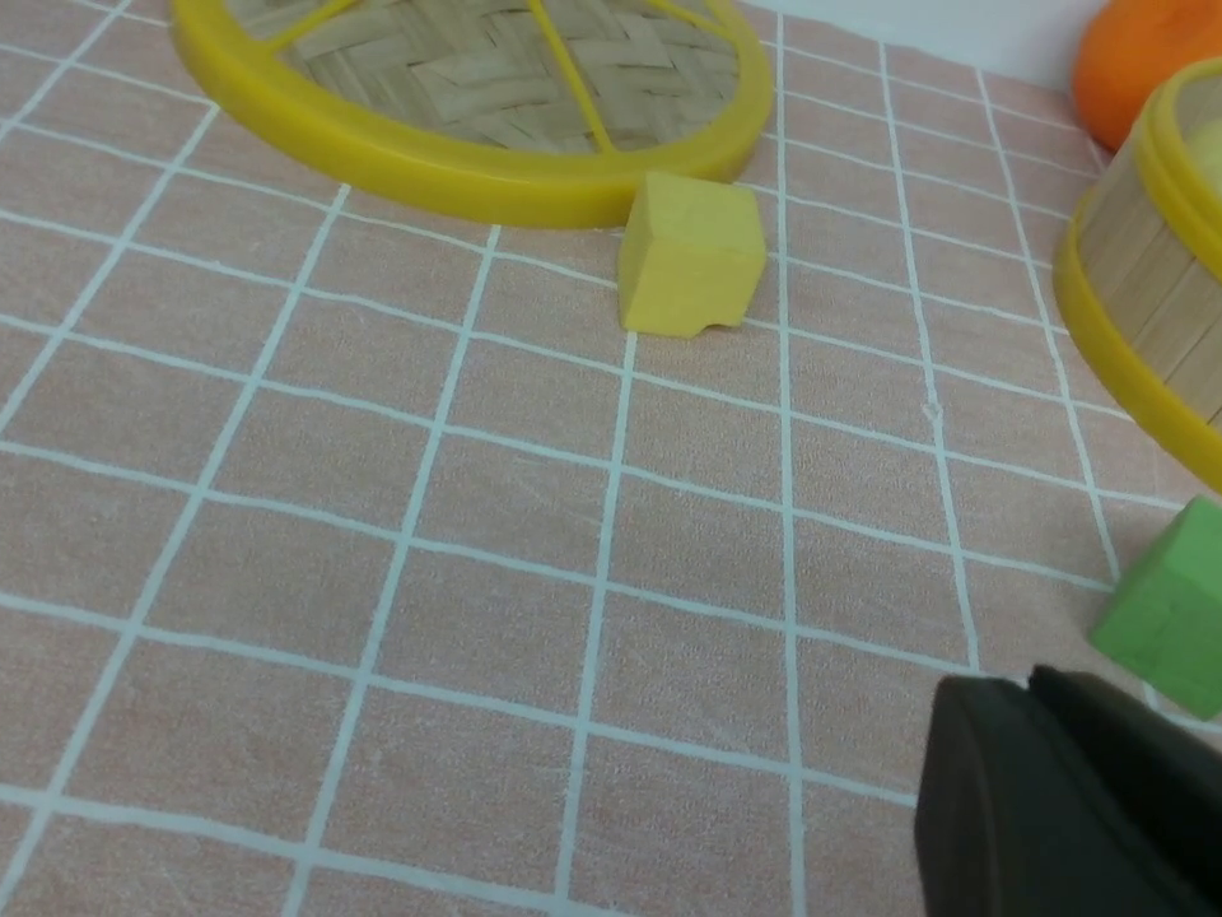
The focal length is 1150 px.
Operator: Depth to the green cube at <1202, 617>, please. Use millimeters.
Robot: Around 281 mm.
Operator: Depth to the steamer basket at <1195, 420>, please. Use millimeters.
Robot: Around 358 mm.
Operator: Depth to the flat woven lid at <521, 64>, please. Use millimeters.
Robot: Around 381 mm.
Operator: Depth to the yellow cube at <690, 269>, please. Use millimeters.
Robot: Around 330 mm.
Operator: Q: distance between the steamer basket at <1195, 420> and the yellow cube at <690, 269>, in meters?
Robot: Around 0.167 m.
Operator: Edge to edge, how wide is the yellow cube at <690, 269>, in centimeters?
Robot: Around 4.4 cm.
